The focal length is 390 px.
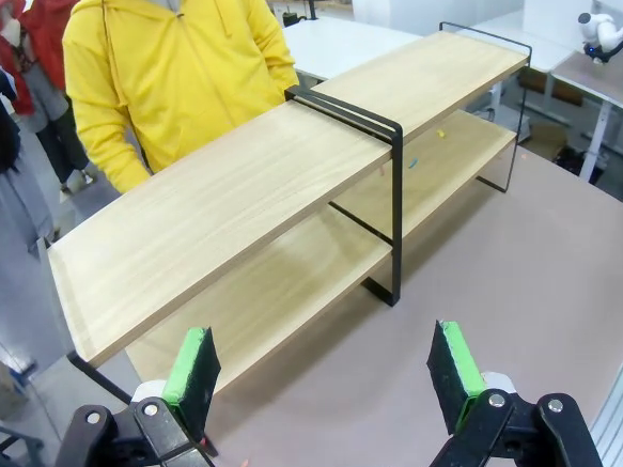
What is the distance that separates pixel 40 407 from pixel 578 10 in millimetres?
3240

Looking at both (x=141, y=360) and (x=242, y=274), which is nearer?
(x=141, y=360)

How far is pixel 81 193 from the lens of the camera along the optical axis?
92.80 inches

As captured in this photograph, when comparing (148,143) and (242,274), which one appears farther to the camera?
(148,143)

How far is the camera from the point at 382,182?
2.202ft

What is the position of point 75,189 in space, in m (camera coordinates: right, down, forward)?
(-1.669, -0.308, 2.379)

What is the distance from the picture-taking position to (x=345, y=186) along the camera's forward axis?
1.378ft

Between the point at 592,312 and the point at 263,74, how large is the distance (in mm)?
785

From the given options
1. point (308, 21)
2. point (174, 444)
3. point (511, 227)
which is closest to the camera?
point (174, 444)

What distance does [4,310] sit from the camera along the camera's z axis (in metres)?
1.811

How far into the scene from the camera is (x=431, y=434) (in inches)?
20.23

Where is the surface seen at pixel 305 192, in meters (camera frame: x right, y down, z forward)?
(-0.007, -0.043, 0.407)

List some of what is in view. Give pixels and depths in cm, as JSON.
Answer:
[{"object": "shelves", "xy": [243, 199], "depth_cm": 41.6}]

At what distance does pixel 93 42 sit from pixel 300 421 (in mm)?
705

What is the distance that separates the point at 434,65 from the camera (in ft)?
1.907

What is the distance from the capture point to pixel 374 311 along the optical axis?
680mm

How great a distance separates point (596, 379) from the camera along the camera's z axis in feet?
1.642

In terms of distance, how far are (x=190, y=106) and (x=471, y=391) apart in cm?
65.6
